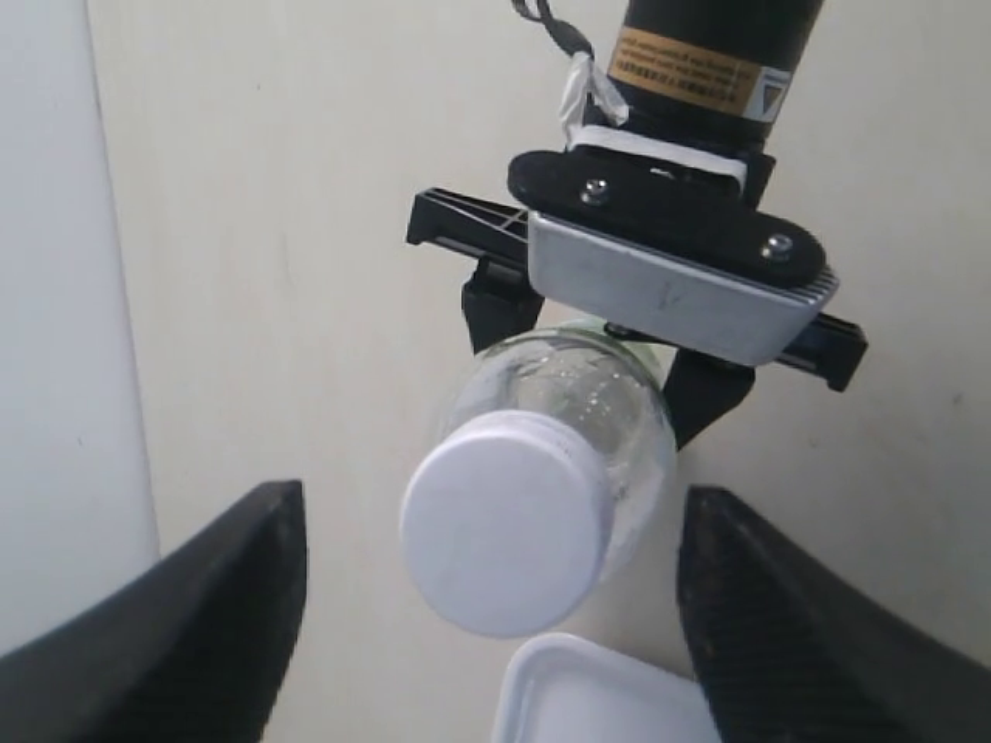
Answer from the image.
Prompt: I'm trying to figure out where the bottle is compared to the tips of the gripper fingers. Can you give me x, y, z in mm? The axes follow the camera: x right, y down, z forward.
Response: (24, -18, 64)

